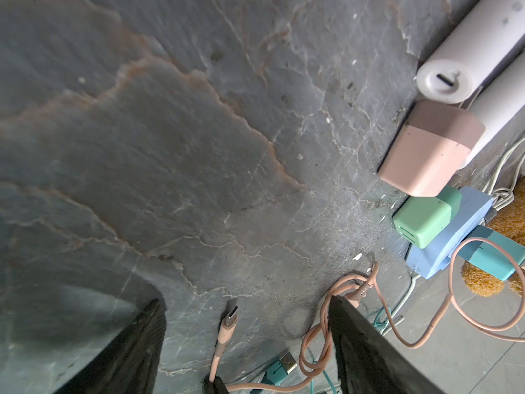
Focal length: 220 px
(1) Which half of the picture would contain the pink charger at (x=439, y=134), left or right, after a flip that keeps the left and right edges where they are?
Solution: right
(2) If you had to point to where the teal charger block at (x=424, y=215) is, would you point right or left of centre?
Solution: right
(3) If I crop the image to keep only what lies left of the gripper, will the pink charger at (x=439, y=134) still be in the crop?
Solution: no
